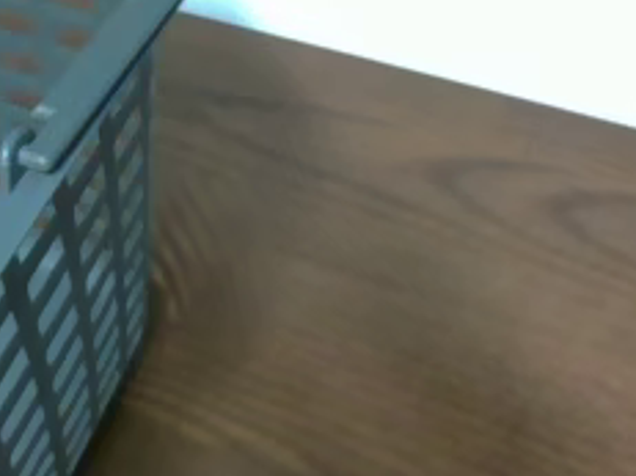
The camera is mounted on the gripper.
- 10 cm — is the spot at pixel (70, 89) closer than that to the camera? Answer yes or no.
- no
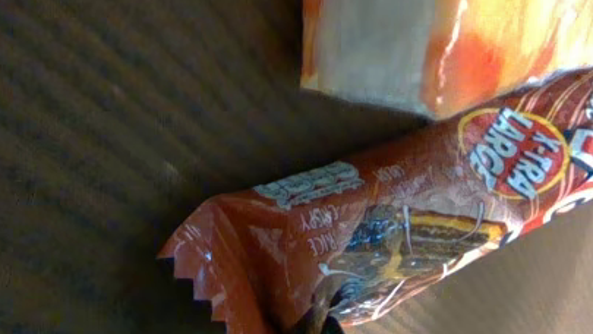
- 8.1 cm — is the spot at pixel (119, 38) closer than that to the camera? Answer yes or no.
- yes
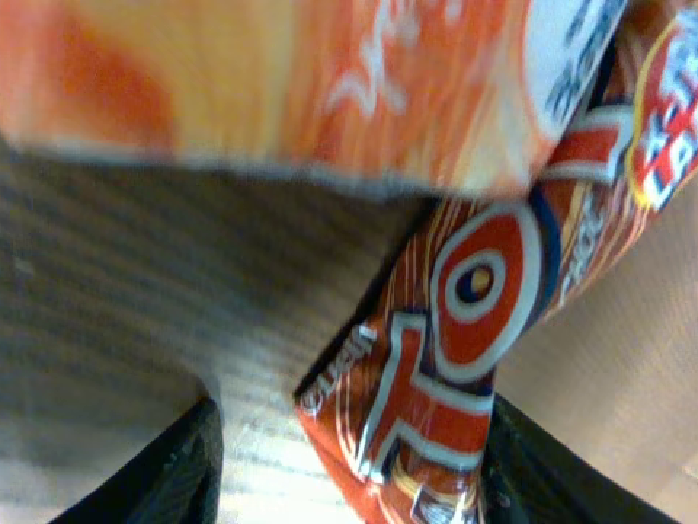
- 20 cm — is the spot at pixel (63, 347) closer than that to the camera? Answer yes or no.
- yes
